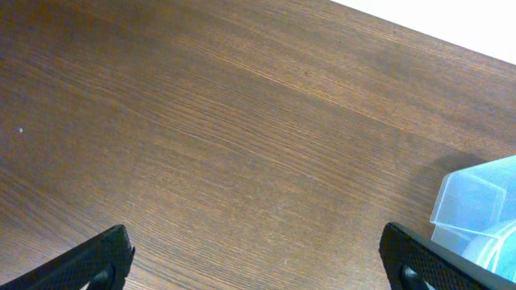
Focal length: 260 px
1. In gripper-forward terms, how far away is the container located at (473, 213) from the tips? Use centimetres. Just the number.
17
2. so is the container located at (473, 213) left of the tool tip or what
Write 1 for yes and 0 for no.
0
